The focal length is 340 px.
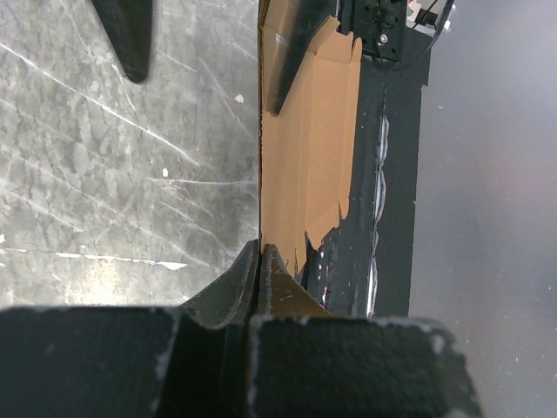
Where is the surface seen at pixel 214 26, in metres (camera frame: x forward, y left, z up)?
(0.344, 0.064, 0.188)

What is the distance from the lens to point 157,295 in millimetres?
314

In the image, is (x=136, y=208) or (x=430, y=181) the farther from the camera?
(x=430, y=181)

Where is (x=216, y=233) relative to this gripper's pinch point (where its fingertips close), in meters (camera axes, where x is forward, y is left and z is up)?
(0.184, 0.054, -0.004)

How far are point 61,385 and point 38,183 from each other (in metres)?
0.321

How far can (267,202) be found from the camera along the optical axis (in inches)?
5.80

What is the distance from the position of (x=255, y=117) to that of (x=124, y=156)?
0.134 meters

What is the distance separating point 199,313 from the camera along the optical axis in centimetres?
7.3

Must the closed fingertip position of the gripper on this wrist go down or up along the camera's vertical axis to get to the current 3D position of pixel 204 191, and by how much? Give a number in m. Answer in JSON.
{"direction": "up", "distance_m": 0.037}

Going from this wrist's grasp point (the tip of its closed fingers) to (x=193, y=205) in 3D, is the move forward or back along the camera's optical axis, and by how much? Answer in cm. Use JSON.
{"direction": "forward", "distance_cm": 17.9}

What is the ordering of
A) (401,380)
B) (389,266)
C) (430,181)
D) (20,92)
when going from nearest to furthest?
(401,380) → (20,92) → (389,266) → (430,181)

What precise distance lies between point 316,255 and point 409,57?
267mm

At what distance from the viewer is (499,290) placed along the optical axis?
44.1cm

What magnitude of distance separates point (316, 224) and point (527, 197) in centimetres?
38.2

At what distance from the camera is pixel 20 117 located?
0.941 feet

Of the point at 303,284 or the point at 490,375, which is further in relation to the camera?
the point at 490,375

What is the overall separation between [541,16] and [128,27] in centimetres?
62.6

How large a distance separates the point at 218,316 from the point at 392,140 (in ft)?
1.227

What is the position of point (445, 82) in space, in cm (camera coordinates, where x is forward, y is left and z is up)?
(43.0, -21.4, 16.4)

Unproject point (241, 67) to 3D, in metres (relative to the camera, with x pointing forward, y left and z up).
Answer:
(0.351, 0.037, 0.148)

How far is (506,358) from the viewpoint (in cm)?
43.8

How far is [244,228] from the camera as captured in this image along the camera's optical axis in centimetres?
34.3

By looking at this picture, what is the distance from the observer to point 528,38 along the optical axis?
1.590 ft

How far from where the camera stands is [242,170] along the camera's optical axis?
0.345 meters

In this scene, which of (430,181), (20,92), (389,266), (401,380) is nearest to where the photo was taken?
(401,380)

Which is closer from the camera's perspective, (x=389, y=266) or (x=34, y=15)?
(x=34, y=15)

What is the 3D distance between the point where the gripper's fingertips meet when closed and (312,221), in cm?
10.2
